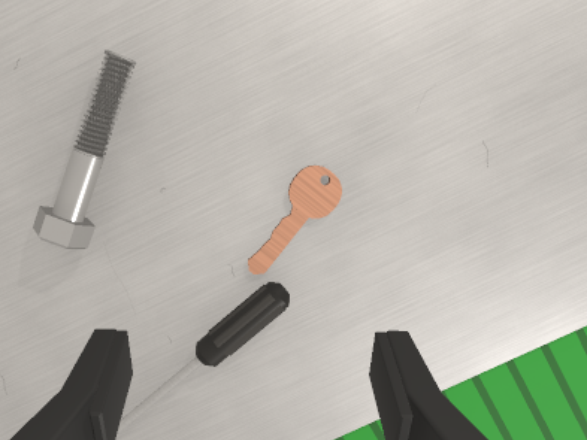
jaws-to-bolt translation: Left by 2.3 in, then up by 0.3 in, then forward by 3.7 in
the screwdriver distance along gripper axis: 3.0 in
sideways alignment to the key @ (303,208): Right by 0.8 in
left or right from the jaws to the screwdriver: Left
